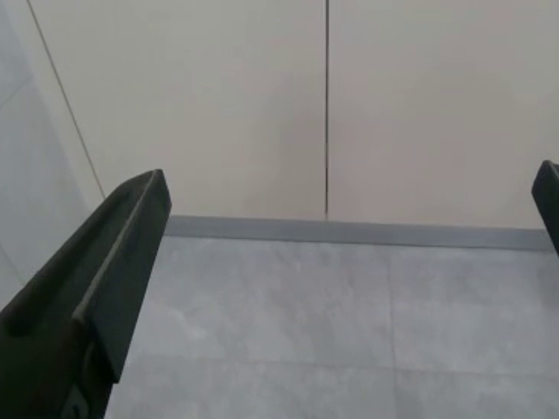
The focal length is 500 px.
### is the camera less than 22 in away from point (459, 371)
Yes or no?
no

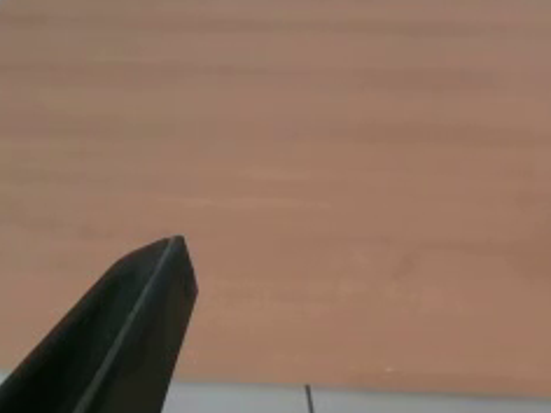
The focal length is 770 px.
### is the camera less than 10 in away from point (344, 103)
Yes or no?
no

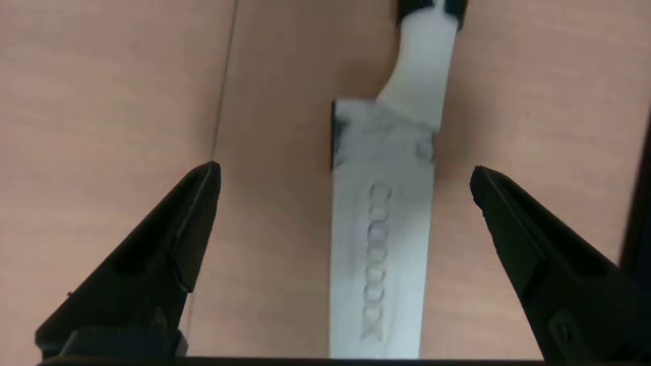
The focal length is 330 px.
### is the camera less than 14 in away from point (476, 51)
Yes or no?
yes

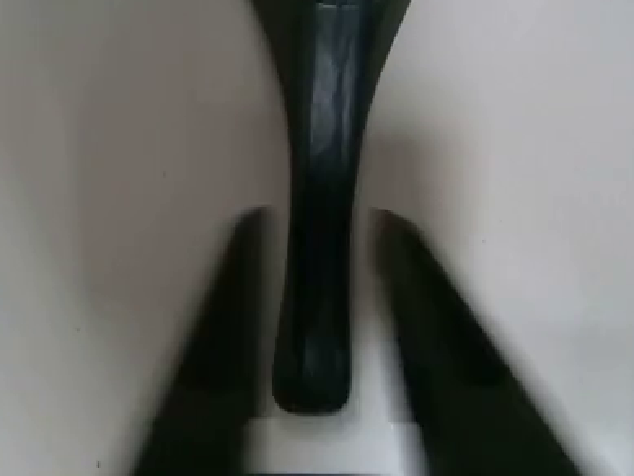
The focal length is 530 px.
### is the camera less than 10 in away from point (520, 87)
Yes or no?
yes

